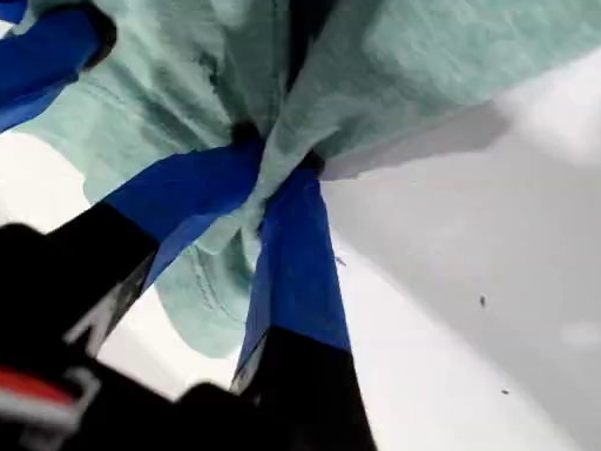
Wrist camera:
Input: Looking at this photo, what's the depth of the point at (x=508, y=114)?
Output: The photo places the point at (x=508, y=114) at a depth of 12.9 centimetres.
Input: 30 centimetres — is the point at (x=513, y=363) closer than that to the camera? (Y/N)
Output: Y
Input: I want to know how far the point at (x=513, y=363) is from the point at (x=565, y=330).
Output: Going straight from the point at (x=513, y=363) to the point at (x=565, y=330) covers 1.9 centimetres.
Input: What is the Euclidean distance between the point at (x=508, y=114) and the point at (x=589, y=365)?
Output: The distance separating the point at (x=508, y=114) and the point at (x=589, y=365) is roughly 7.1 centimetres.
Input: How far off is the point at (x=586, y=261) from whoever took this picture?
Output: In this image, the depth of the point at (x=586, y=261) is roughly 13.9 centimetres.
